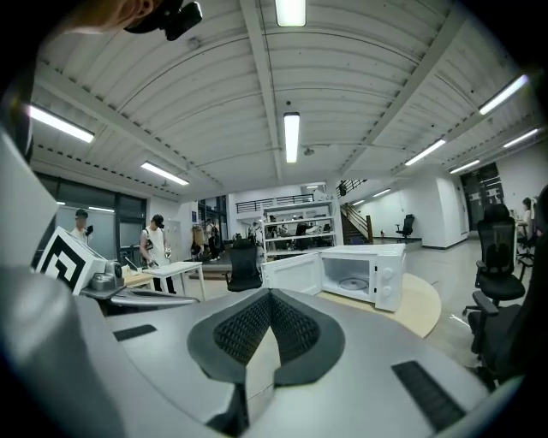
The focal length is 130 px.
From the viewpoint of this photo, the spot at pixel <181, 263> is 1.99m away.
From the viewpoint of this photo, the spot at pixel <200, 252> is 4.69m away.
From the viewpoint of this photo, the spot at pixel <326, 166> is 3.37m away.
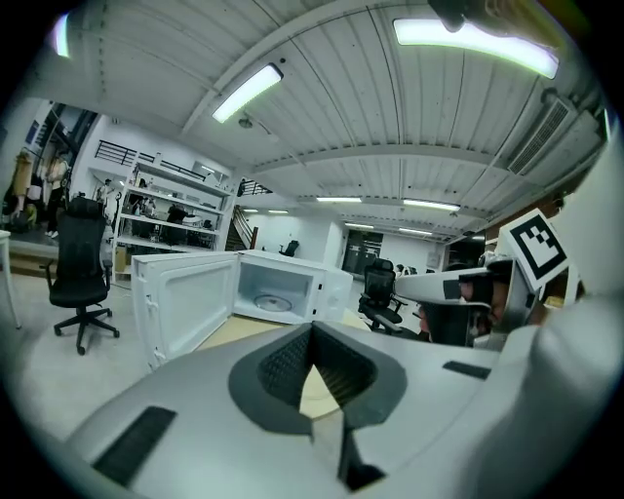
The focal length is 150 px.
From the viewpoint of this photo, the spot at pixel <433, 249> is 4.16m away.
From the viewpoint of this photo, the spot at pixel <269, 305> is 0.61m away.
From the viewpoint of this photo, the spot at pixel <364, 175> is 3.03m away.
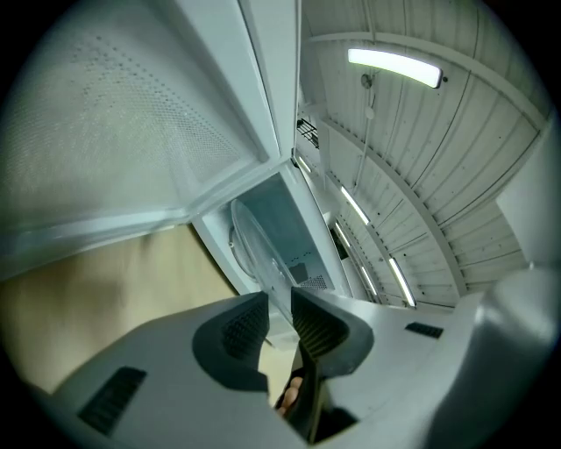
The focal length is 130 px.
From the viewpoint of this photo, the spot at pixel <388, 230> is 2.77m away.
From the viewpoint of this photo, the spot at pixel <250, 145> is 0.12m away.
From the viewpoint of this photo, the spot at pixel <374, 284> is 4.04m away.
